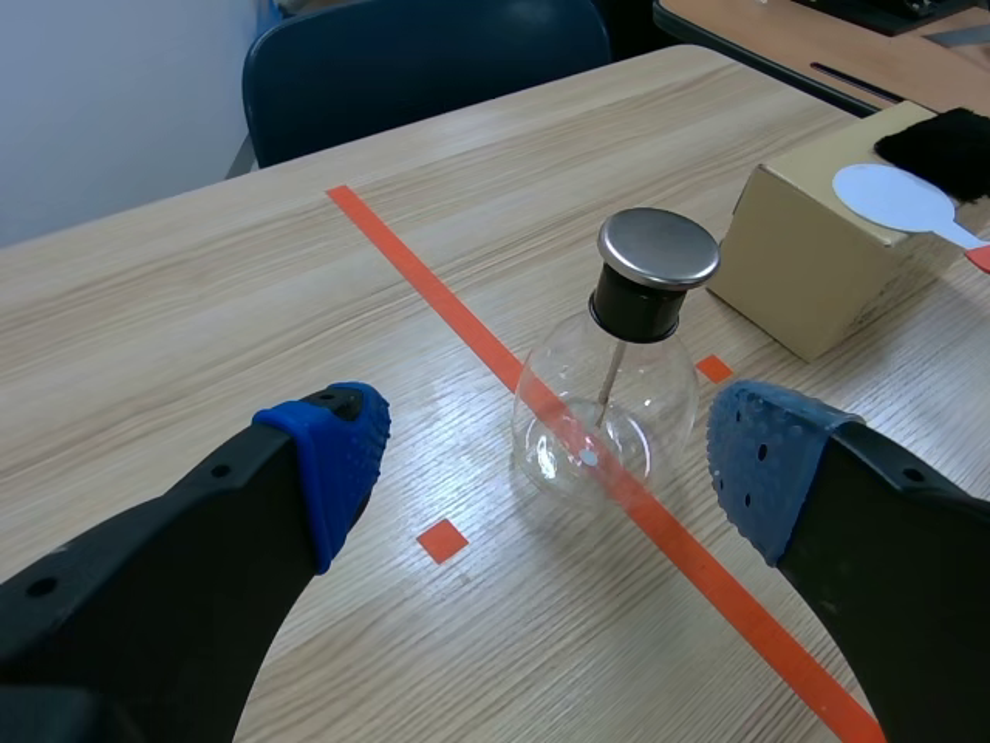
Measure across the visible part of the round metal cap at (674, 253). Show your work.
Physical size ≈ 4.8 cm
Opposite edges: (599, 234), (717, 264)
Size in the image = √((717 − 599)² + (264 − 234)²) = 122 px
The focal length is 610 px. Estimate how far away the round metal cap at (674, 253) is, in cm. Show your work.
Distance from the camera = focal length × physical size ÷ size in the image = 610 × 4.8 ÷ 122 = 24.0 cm
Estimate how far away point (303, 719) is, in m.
0.26
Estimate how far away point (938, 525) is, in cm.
7.6
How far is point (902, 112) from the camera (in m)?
0.43
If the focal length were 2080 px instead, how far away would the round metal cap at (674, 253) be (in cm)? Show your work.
Distance from the camera = focal length × physical size ÷ size in the image = 2080 × 4.8 ÷ 122 = 81.8 cm
